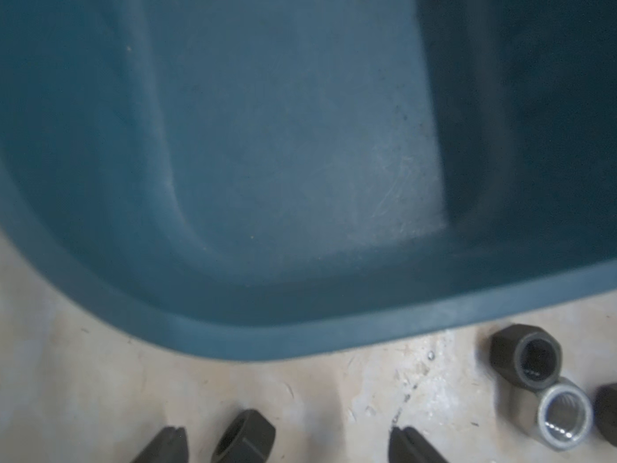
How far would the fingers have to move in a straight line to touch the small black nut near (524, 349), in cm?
10.0
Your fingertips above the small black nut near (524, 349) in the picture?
no
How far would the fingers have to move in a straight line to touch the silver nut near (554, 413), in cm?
11.1
